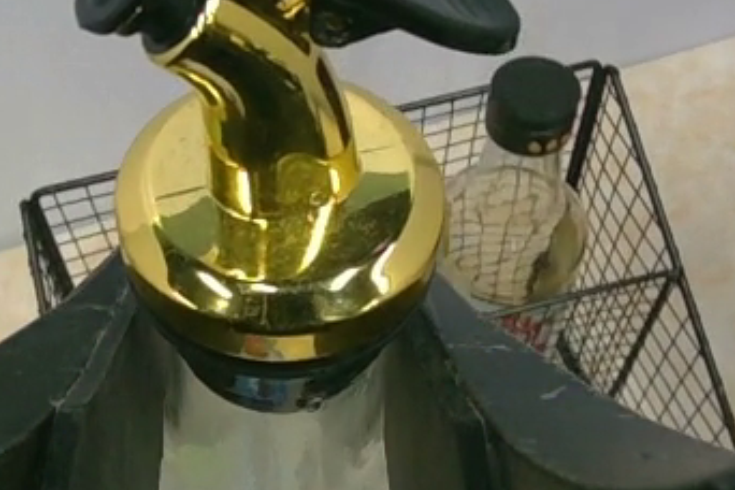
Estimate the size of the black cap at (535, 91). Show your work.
True size ≈ 3.5 cm
Edges: (518, 153), (545, 58)
Size in the image = √((545 - 518)² + (153 - 58)²) = 99 px
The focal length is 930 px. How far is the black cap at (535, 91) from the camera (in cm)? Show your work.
Distance = focal length · true size / size in the image = 930 · 3.5 / 99 = 32.9 cm
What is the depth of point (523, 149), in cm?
32.6
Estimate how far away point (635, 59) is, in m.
0.721
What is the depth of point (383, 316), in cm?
9.5
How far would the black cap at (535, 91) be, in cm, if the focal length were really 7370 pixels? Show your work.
Distance = focal length · true size / size in the image = 7370 · 3.5 / 99 = 260.6 cm
